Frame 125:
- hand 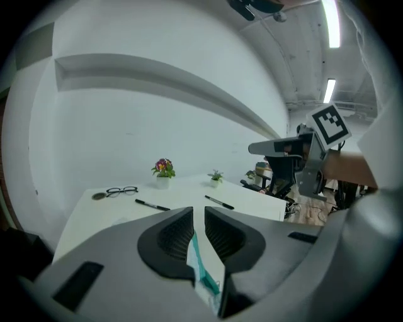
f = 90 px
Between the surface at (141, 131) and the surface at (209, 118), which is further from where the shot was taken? surface at (209, 118)
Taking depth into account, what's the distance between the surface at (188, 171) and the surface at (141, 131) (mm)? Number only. 475
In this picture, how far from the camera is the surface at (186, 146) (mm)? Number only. 759
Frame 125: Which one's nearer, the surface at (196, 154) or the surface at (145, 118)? surface at (145, 118)
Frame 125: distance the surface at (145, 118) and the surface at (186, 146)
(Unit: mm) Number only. 367
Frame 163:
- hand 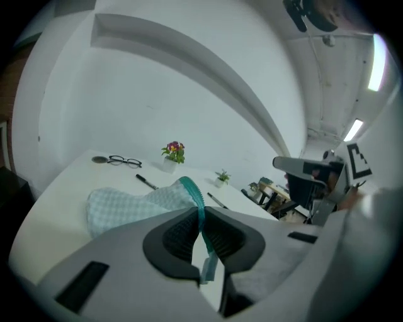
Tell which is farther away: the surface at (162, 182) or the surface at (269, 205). surface at (269, 205)
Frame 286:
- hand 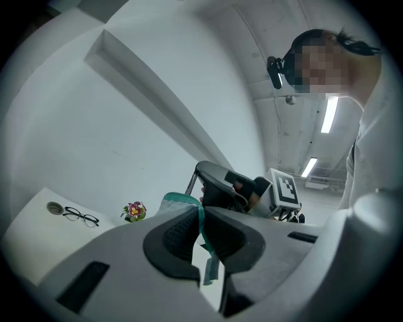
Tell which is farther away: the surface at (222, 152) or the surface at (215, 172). surface at (222, 152)
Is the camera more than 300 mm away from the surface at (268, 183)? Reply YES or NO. NO
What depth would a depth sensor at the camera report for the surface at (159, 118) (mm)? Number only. 591
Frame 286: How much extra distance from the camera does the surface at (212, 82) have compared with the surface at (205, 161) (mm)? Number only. 537
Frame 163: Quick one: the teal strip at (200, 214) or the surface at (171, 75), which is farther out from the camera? surface at (171, 75)
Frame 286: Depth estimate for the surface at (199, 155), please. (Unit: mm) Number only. 894
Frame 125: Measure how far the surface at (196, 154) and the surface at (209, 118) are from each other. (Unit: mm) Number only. 366
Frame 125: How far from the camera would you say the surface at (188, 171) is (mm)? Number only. 807
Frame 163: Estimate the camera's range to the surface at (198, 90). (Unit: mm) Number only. 583
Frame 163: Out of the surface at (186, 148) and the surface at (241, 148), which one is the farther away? surface at (241, 148)
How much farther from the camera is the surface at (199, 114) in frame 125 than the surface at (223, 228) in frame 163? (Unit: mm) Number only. 707
